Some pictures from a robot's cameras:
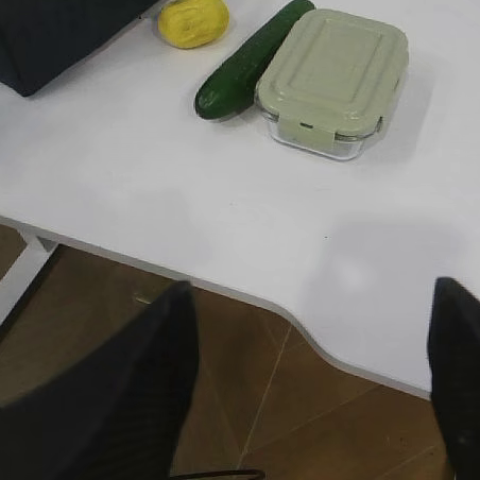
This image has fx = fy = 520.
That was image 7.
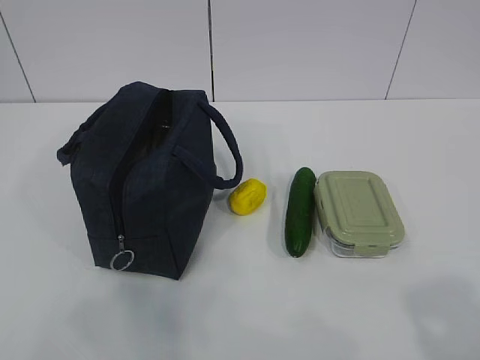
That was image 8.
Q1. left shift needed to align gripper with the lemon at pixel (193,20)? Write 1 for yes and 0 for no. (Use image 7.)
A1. 1

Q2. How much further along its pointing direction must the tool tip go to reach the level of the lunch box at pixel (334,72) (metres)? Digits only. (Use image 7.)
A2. 0.325

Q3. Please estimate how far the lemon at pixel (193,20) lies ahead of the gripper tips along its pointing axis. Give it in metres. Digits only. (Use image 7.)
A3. 0.423

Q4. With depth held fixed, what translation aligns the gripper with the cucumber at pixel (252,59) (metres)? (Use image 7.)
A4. left: 0.045 / up: 0.001

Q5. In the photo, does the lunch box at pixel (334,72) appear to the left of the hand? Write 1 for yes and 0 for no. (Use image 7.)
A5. 0

